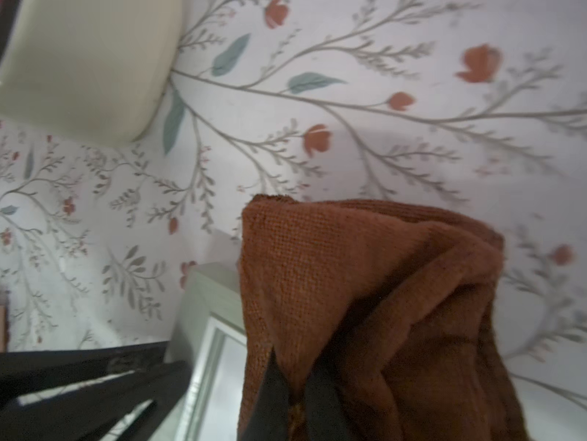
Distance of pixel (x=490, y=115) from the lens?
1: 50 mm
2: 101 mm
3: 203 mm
2: 101 mm

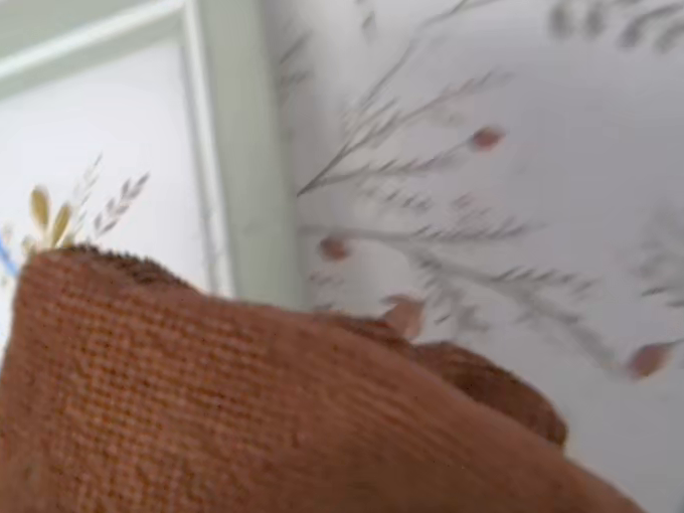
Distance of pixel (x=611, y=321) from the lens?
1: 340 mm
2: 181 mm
2: 181 mm

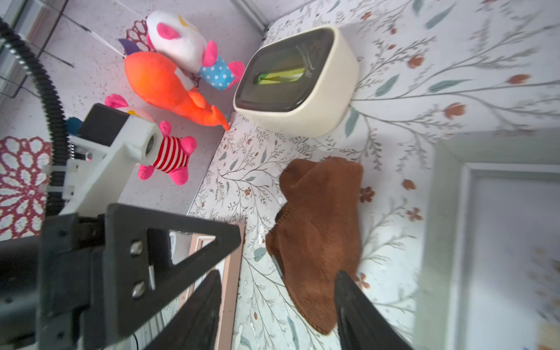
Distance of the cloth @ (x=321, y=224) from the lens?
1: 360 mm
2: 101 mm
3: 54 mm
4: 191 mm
4: 191 mm

